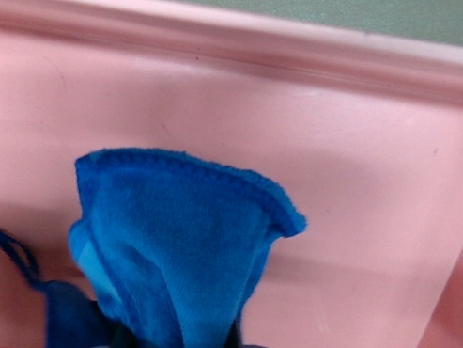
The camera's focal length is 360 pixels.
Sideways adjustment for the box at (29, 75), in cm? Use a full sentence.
To line the gripper up with the box at (29, 75), it needs to move 8.1 cm left.

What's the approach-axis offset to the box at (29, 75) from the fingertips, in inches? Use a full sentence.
The axial distance from the jaws to the box at (29, 75) is 1.6 in.

